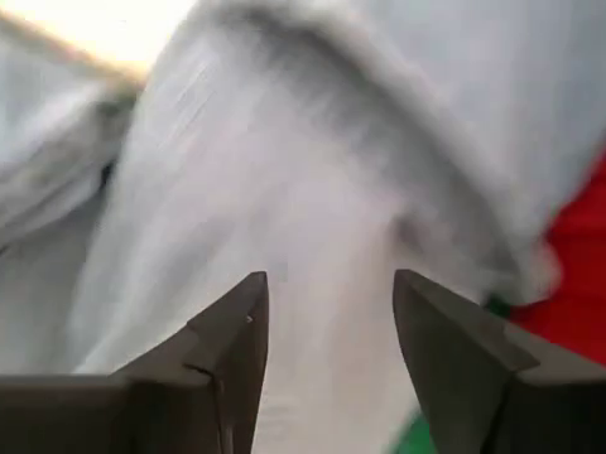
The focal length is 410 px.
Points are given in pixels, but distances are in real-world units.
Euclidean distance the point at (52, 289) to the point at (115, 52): 0.11 metres.
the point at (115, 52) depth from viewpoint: 0.18 metres.
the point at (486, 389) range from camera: 0.07 metres.
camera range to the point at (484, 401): 0.07 metres.
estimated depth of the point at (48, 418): 0.03 metres.
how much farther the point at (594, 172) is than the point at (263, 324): 0.14 metres.
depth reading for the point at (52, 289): 0.17 metres.
